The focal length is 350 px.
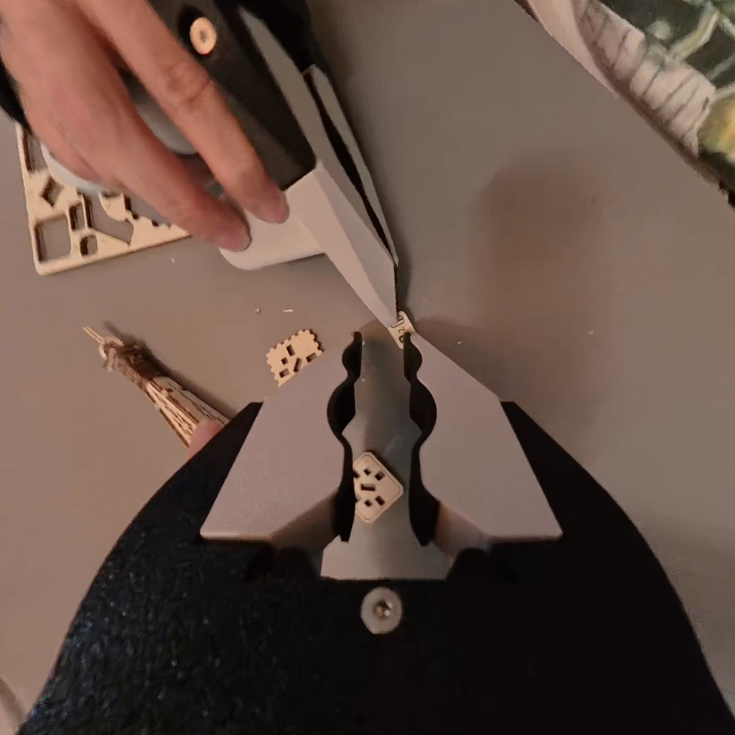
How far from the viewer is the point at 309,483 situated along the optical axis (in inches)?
2.89

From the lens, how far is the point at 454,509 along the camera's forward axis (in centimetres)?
6.7

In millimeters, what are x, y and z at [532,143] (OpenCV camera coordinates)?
(70, -93, 142)

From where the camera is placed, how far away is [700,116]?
13.2 centimetres

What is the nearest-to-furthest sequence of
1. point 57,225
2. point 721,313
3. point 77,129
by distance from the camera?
point 77,129 < point 721,313 < point 57,225

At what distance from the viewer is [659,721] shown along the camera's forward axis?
0.038 meters

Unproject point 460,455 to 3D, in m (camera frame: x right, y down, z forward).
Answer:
(0.022, 0.020, 0.079)

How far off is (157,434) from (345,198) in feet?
0.540

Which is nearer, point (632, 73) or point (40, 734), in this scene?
point (40, 734)

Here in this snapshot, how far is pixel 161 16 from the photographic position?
86mm

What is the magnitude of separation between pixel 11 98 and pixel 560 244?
8.08 inches

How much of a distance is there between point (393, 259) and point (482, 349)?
5.4 cm

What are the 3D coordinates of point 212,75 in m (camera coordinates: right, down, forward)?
(-0.039, -0.074, 0.091)

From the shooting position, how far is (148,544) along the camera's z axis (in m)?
0.064

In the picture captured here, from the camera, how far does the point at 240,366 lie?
0.182 metres

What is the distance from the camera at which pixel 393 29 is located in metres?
0.158

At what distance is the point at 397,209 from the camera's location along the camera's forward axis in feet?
0.519

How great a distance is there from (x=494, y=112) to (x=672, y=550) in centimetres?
19.2

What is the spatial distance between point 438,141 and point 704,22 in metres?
0.101

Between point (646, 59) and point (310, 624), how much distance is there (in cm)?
21.7

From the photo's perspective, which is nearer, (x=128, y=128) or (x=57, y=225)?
(x=128, y=128)

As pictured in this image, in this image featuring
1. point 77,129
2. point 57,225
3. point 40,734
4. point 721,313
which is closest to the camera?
point 40,734
